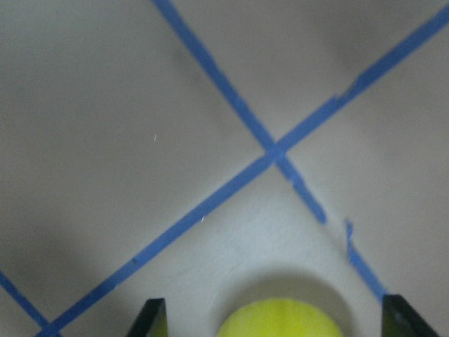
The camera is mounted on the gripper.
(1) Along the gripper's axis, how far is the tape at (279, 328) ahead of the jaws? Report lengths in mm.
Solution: 77
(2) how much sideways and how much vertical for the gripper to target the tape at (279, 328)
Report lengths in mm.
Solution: right by 11 and down by 55
